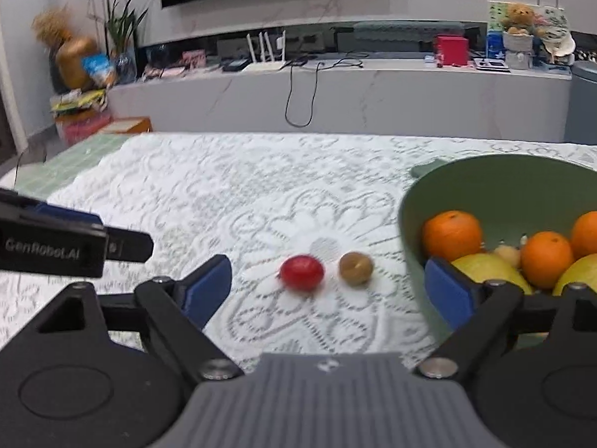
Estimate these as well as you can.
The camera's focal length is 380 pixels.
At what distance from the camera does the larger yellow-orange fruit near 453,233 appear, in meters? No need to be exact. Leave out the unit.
0.24
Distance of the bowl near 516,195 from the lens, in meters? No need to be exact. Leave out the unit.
0.29
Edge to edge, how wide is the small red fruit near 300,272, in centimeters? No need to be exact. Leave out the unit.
3
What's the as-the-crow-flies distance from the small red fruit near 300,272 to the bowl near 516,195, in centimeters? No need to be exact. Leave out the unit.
19
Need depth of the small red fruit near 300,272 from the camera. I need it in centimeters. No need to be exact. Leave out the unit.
28
